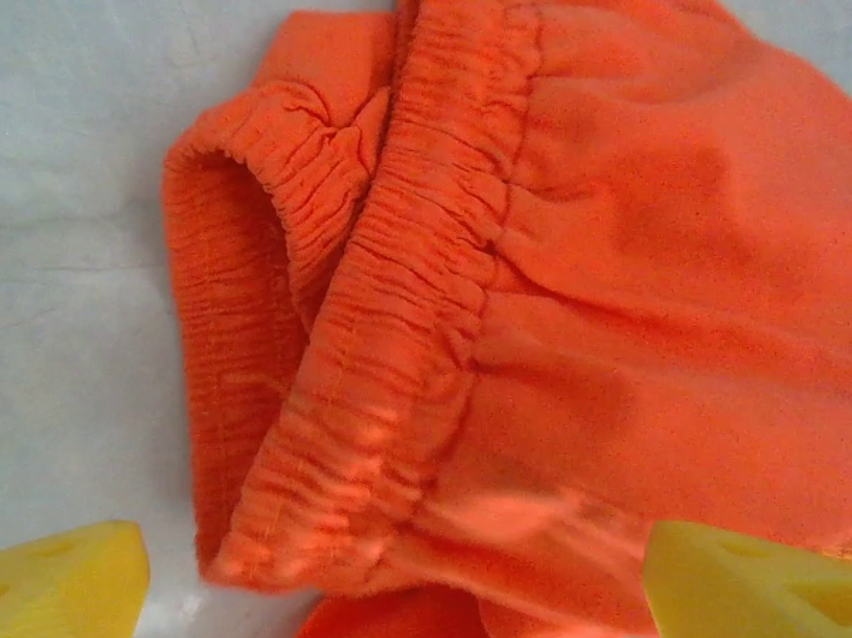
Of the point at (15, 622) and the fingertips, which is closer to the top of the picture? The fingertips.
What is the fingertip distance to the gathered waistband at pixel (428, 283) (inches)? 2.9 inches.
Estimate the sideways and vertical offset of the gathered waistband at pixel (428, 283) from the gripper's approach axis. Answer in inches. Right: 0.4 inches, up: 0.9 inches.
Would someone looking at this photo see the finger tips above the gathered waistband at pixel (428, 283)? No.
